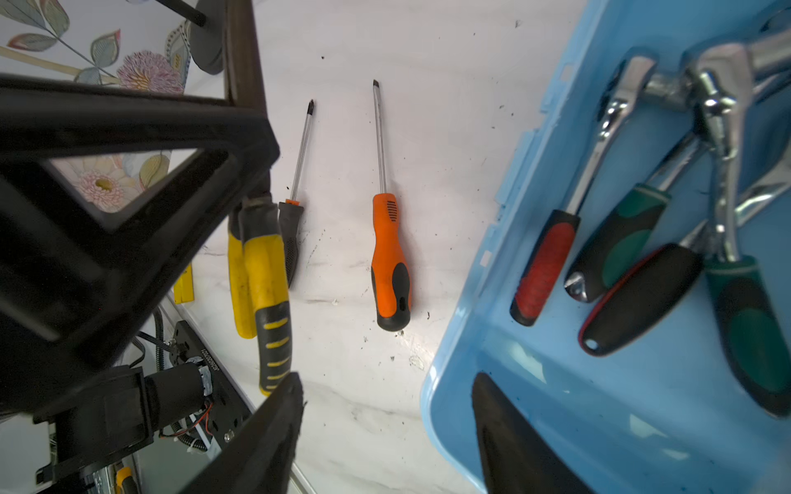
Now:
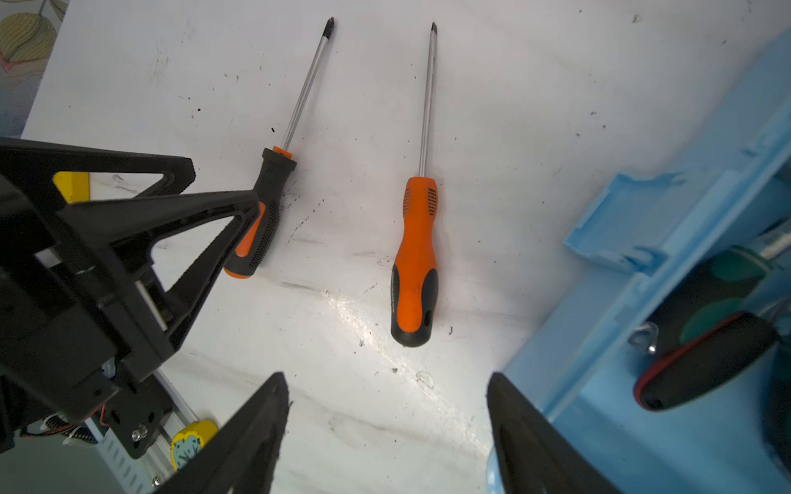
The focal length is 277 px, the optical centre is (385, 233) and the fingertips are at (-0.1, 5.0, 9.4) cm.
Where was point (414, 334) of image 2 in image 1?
[393, 318]
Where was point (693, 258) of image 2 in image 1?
[517, 203]
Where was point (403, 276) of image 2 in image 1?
[377, 272]
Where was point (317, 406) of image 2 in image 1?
[342, 399]
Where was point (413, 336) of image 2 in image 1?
[392, 320]
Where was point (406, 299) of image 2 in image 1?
[381, 290]
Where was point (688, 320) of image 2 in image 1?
[604, 262]
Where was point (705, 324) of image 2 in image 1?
[621, 262]
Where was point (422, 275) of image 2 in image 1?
[390, 269]
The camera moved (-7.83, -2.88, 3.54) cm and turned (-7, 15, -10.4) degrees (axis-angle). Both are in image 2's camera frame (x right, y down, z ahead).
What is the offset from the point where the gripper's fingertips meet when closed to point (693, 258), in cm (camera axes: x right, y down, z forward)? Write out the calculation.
Match in image 1: (517, 203)
Lens distortion: small
Without the rotation = (517, 203) rotated by (7, -15, 10.4) degrees = (444, 189)
Shift in x = 444 - 693 = -249 px
Pixels from centre = 444 - 385 = 59 px
Depth = (focal length · move right - pixels from centre · move ahead) / shift = (277 · (-7.83) - 59 · 3.54) / (-249) = (-2168.91 - 208.86) / (-249) = -2377.77 / (-249) = 9.5 cm
Right of the camera = (x - centre x) · depth / focal length = (693 - 385) · 9.5 / 277 = 10.6 cm
Down from the camera = (y - centre y) · depth / focal length = (258 - 233) · 9.5 / 277 = 0.9 cm
From the fingertips = (right, down, depth) - fingertips = (10.6, 0.9, 9.5) - (-0.1, 5.0, 9.4) = (10.7, -4.1, 0.1) cm
Between the fingers? no
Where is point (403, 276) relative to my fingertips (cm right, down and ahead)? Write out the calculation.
Match in image 1: (377, 272)
Lens distortion: small
Without the rotation = (377, 272) rotated by (7, -15, 10.4) degrees = (299, 230)
Shift in x = 299 - 403 = -104 px
Pixels from centre = 299 - 385 = -86 px
Depth = (focal length · move right - pixels from centre · move ahead) / shift = (277 · (-7.83) - (-86) · 3.54) / (-104) = (-2168.91 - (-304.44)) / (-104) = -1864.47 / (-104) = 17.9 cm
Right of the camera ≈ 1.2 cm
Down from the camera ≈ 2.6 cm
From the fingertips = (right, down, depth) - fingertips = (1.2, 2.6, 17.9) - (-0.1, 5.0, 9.4) = (1.3, -2.4, 8.5) cm
Between the fingers? no
